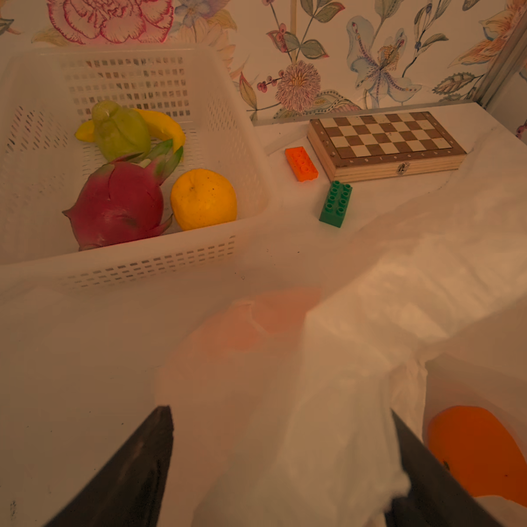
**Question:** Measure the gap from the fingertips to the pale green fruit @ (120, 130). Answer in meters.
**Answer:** 0.409 metres

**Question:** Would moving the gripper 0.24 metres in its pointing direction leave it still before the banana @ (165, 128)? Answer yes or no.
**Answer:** Yes

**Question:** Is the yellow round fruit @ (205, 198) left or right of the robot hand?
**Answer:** Left

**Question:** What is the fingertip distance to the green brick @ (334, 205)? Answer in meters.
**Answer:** 0.347 metres

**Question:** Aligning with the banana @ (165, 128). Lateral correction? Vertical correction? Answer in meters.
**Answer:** Left: 0.154 metres, up: 0.050 metres

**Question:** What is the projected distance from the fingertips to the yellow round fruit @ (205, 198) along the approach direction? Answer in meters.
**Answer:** 0.247 metres

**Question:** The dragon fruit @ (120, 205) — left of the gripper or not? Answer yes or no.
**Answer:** Yes

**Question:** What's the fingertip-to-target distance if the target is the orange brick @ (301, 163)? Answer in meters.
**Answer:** 0.421 metres

